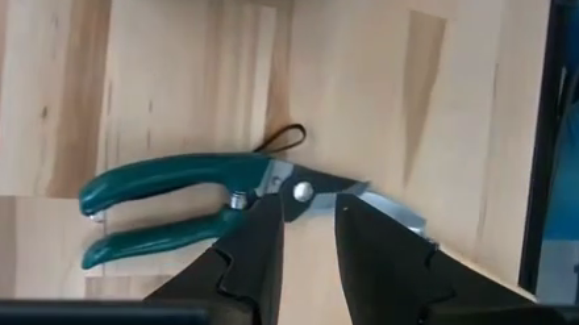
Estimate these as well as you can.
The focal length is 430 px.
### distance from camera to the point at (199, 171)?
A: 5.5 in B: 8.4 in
B

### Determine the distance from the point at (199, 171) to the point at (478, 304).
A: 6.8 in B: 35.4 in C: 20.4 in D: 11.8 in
A

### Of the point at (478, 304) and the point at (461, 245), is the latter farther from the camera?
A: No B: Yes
B

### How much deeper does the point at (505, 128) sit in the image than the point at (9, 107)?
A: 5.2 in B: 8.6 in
A

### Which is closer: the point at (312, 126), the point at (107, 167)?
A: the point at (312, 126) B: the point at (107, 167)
B

